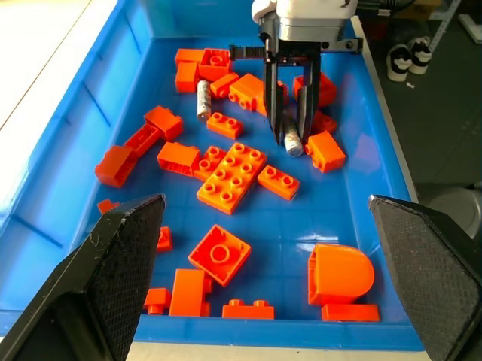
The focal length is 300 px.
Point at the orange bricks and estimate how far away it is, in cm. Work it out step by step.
Location: (231, 177)
Edges: (216, 167), (248, 188)
Apparent size = √((248 - 216)² + (188 - 167)²) = 38 px
Physical size ≈ 2.9 cm
Distance from the camera = focal length · physical size / apparent size = 300 · 2.9 / 38 = 22.9 cm
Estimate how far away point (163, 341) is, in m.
0.130
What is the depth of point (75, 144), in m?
0.209
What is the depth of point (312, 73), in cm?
23.0
